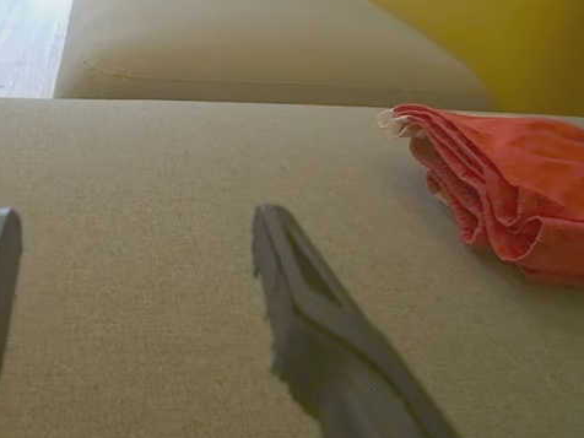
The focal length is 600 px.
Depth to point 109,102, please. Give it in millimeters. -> 510 millimeters
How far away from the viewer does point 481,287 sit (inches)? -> 14.2 inches
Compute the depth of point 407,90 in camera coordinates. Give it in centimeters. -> 81.5 centimeters
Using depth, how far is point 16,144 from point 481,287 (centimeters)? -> 31.4 centimeters
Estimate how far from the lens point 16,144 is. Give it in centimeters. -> 40.8 centimeters
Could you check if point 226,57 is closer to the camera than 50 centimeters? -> no
